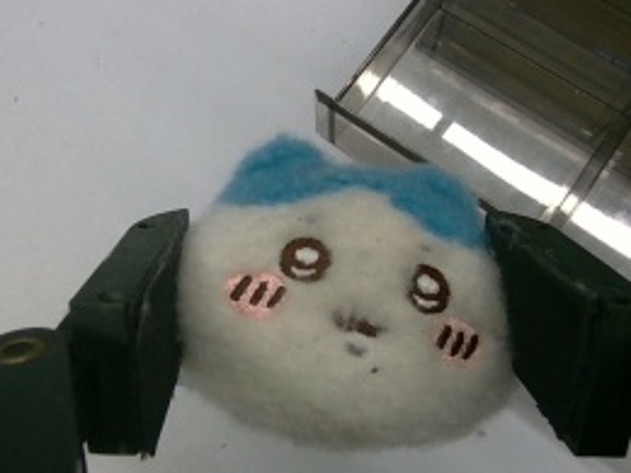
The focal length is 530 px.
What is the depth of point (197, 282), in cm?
8.5
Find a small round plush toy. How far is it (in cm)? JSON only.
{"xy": [338, 301], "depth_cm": 8.2}
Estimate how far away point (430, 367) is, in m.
0.081
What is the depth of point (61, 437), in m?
0.052
